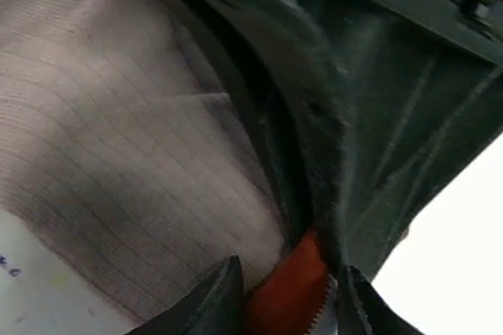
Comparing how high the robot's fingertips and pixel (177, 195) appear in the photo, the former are lower.
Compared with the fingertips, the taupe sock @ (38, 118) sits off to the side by 0.060 m left.
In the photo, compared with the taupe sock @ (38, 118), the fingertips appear lower.
